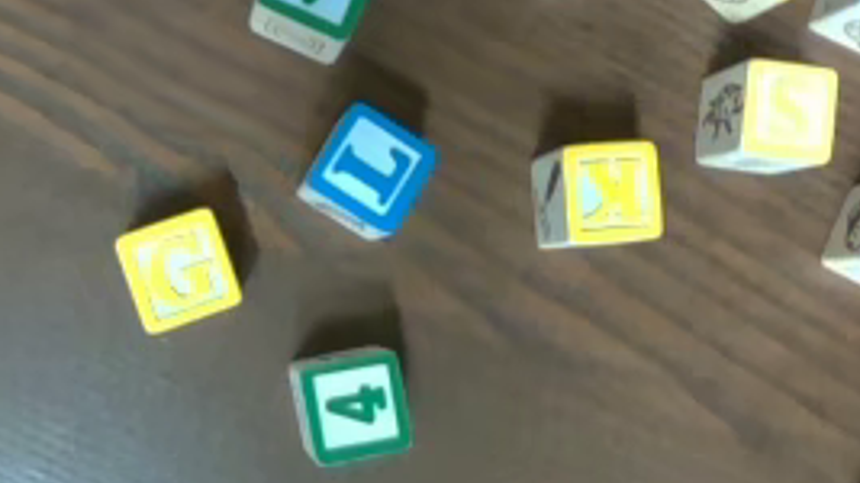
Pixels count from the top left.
- How wide does the green cube at (349, 391) measure?
[A] 28 cm
[B] 3 cm
[C] 7 cm
[D] 14 cm
- B
- Give me the width of the yellow cube at (175, 268), please. No need to be exact.
- 3 cm
- Let's figure out how wide the blue cube at (368, 172) is.
[A] 3 cm
[B] 5 cm
- A
